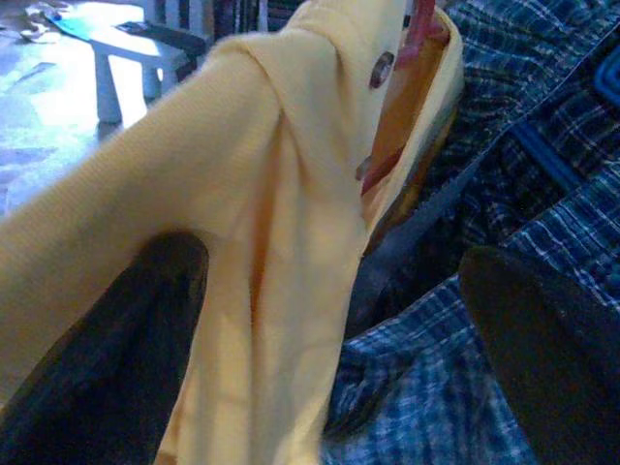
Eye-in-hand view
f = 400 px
So how far away from us is pixel (523, 400) in this picture? -> 3.0 inches
Locate a yellow shirt with one point. -> (252, 222)
